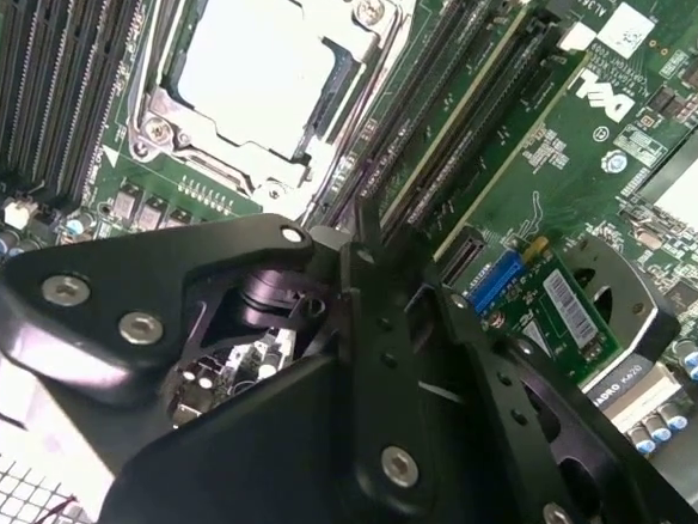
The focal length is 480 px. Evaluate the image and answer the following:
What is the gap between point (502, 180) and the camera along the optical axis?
0.558 feet

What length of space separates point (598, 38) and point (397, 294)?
10.7 centimetres

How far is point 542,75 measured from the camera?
139 millimetres

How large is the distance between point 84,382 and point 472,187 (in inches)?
4.98

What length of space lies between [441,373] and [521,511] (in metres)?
0.04

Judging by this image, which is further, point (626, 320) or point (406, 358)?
point (626, 320)

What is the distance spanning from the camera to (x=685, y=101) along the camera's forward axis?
151 millimetres

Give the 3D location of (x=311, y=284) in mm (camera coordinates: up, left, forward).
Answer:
(-5, 9, 115)

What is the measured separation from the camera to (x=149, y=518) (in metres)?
0.05

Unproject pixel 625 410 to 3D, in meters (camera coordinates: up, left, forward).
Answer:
(-0.063, -0.117, 0.199)

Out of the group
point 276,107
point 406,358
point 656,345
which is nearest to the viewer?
point 406,358

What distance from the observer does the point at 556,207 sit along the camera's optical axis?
6.82 inches

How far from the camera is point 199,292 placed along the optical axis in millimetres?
90

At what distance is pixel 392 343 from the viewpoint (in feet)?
0.30

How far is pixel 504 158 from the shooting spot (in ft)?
0.46

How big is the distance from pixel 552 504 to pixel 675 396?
0.18 m

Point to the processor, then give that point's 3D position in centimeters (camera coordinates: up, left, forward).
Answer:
[255, 62], at (6.4, 3.0, 15.0)

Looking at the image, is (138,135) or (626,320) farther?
(138,135)
